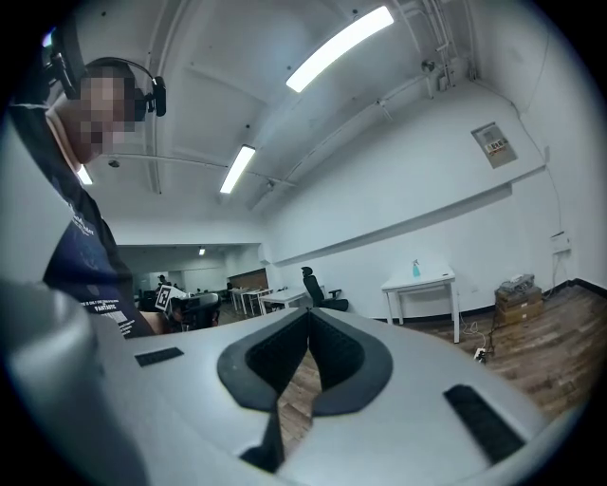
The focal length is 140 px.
### Estimate the camera's range to the spot at pixel (x=355, y=227).
A. 46.0 ft
B. 13.3 ft
C. 24.7 ft
D. 7.2 ft
D. 7.2 ft

### Using depth, how far is the spot at pixel (x=365, y=247) from the spot at pixel (x=355, y=227)?
A. 0.7 ft
B. 1.2 ft
B. 1.2 ft

### Check if the spot at pixel (x=360, y=194) is closer to camera than the spot at pixel (x=426, y=252).
A. No
B. Yes
A. No

### How far does the camera sit from the spot at pixel (x=405, y=120)?
A. 4.9 ft
B. 2.1 ft
C. 3.2 ft
A. 4.9 ft

### How far from the camera would you say the spot at pixel (x=264, y=275) is?
A. 7.7 ft
B. 15.0 ft
B. 15.0 ft

